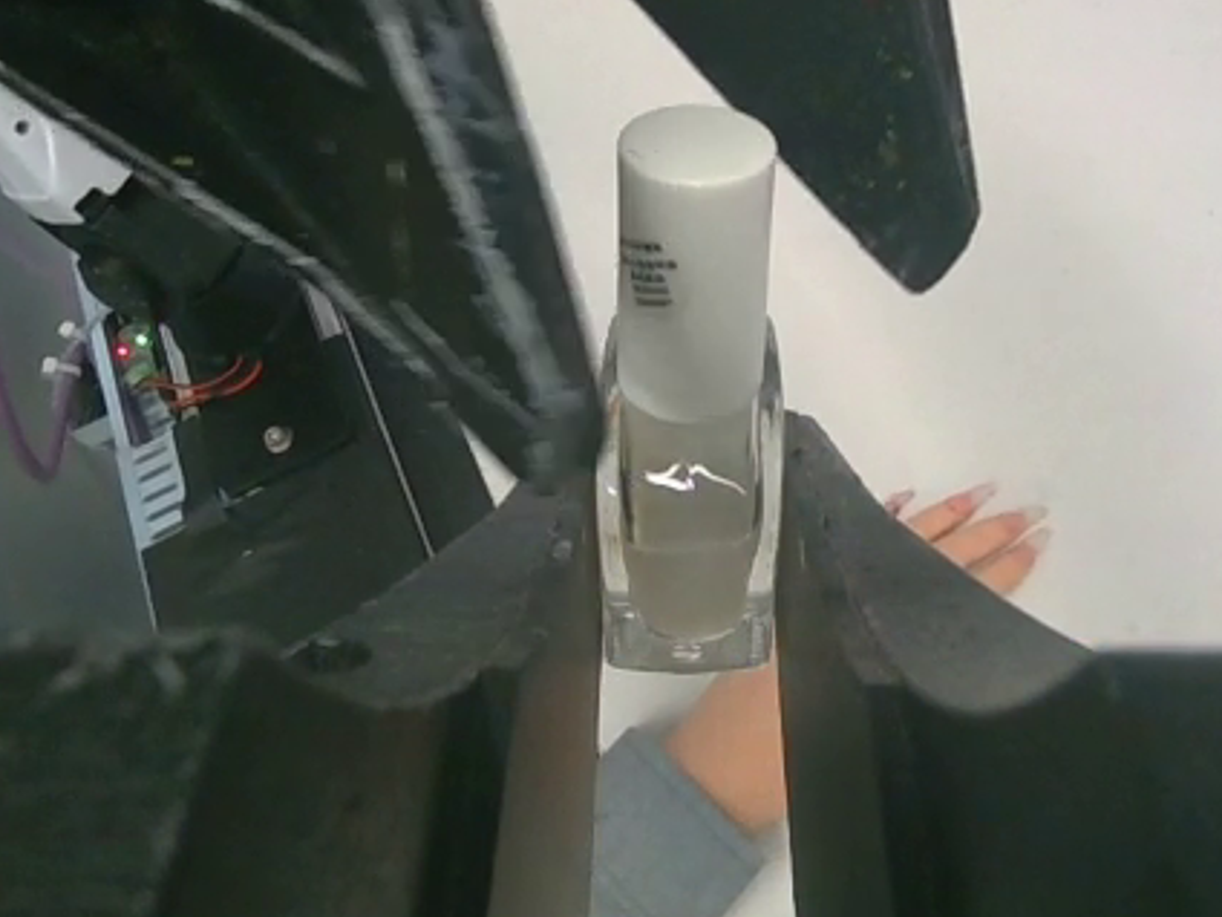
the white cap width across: 1.5 cm
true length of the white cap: 3.2 cm
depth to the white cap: 10.6 cm
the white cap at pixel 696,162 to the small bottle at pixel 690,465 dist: 3.4 cm
